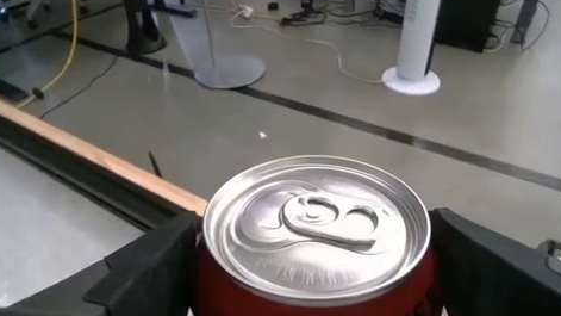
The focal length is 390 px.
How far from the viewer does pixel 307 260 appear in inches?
3.03

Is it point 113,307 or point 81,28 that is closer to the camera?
point 113,307

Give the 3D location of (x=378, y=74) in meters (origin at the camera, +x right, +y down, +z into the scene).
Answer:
(0.569, -0.485, 2.274)

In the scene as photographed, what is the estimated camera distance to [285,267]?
2.98 inches

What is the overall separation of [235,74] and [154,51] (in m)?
0.696

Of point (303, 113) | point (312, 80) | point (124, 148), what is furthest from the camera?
point (312, 80)

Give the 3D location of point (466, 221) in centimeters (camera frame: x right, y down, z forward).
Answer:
(4.5, 1.5, 9.5)

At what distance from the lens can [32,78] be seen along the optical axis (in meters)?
2.409

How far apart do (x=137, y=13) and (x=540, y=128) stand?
2.501m

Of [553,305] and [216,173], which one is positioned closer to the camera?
[553,305]

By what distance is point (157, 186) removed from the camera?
275mm

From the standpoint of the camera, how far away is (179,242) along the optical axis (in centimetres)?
8.8

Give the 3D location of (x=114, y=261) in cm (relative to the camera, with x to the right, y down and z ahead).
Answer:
(-3.2, 2.0, 7.4)

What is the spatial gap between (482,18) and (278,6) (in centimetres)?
157.5

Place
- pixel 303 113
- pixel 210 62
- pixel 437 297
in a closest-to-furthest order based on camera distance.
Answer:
pixel 437 297 → pixel 303 113 → pixel 210 62

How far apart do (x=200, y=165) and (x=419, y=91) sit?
1.221 meters

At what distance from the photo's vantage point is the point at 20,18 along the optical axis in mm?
3150

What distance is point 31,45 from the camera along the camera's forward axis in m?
2.792

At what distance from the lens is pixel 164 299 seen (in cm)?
8.1

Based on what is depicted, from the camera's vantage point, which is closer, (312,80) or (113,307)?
(113,307)

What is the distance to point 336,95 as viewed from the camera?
2.100m

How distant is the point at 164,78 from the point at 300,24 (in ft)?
3.800

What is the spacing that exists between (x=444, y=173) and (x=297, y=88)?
931 millimetres
